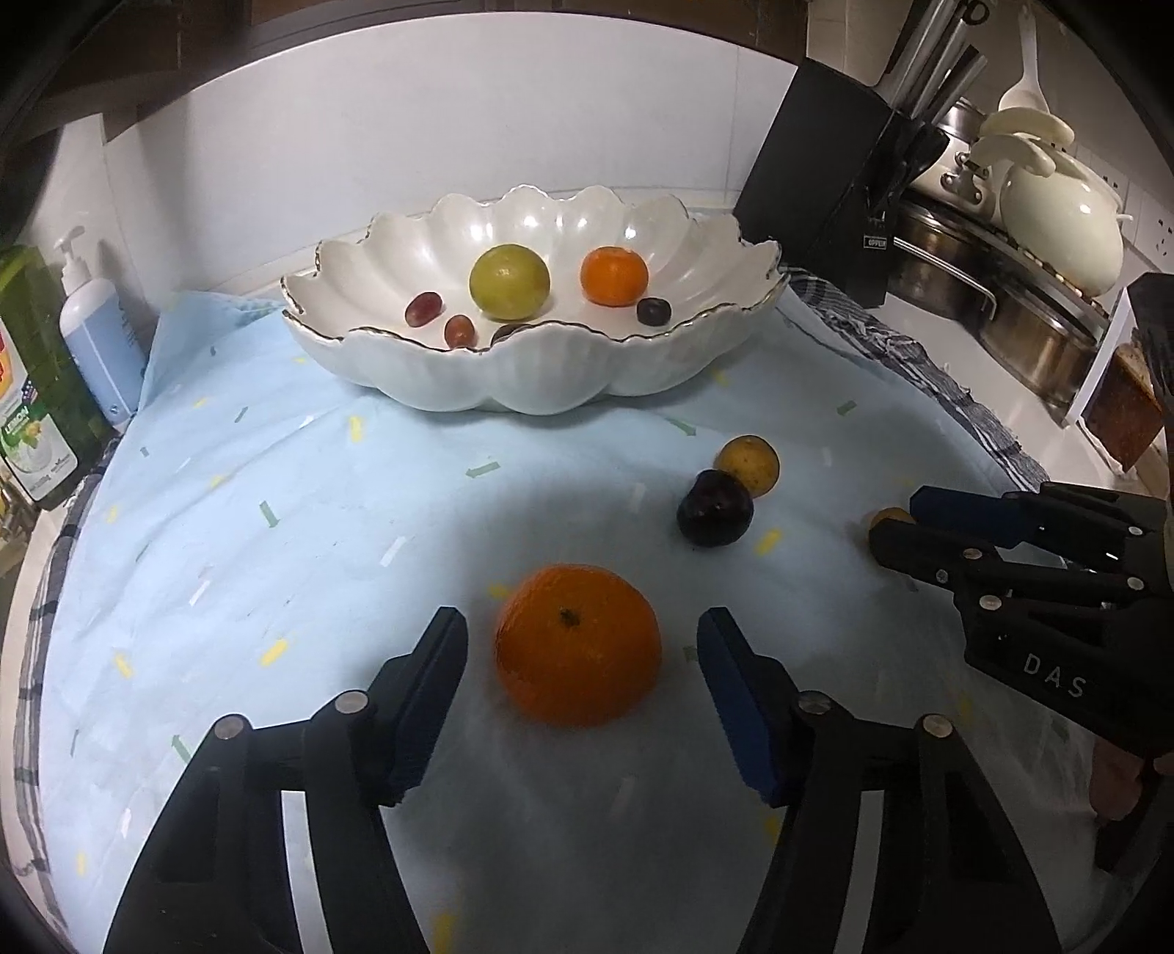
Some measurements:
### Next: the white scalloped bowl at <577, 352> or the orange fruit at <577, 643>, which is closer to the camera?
the orange fruit

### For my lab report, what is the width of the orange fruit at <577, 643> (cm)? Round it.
4 centimetres

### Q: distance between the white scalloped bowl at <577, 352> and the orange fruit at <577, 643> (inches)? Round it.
3 inches

